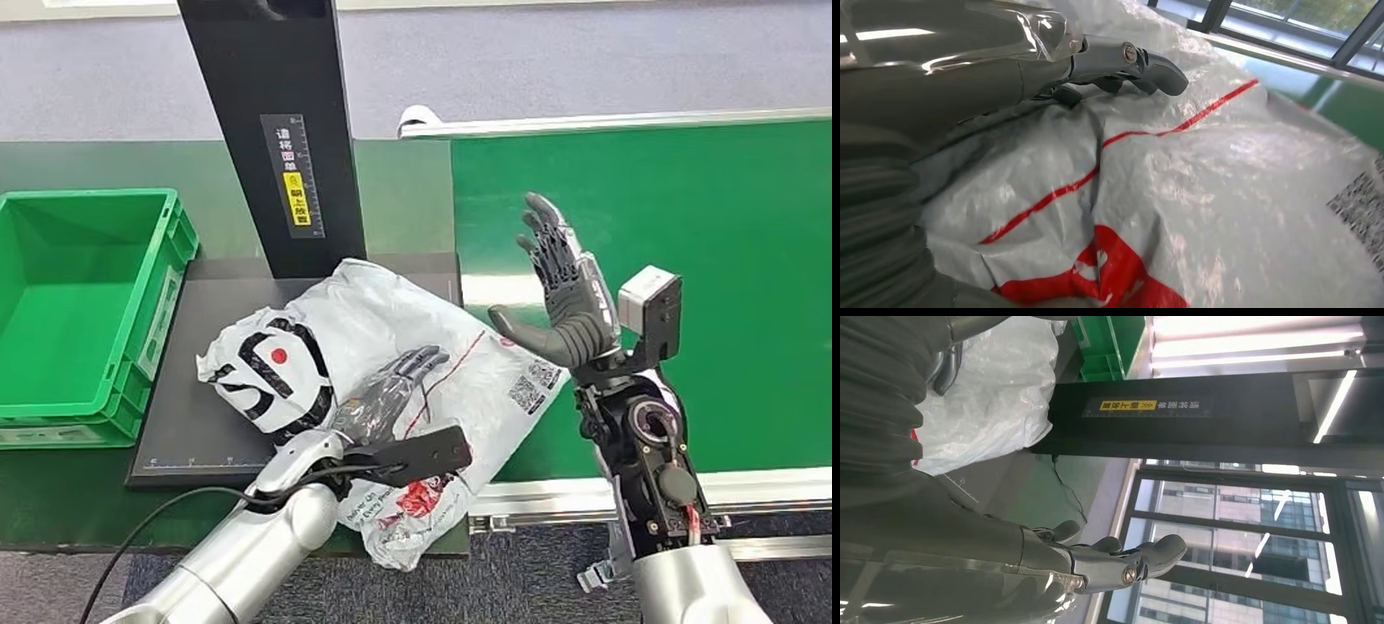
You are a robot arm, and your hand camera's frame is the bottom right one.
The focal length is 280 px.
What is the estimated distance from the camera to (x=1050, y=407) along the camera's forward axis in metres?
0.474

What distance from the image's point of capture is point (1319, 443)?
31.6 centimetres

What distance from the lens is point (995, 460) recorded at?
1.319 ft

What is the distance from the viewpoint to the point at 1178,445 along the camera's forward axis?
36.5cm
